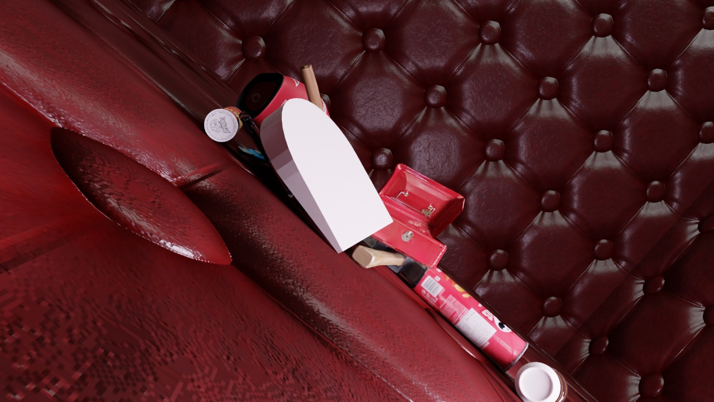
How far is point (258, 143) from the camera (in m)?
0.862
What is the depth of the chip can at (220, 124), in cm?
91.1
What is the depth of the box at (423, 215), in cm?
99.8
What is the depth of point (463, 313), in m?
0.966
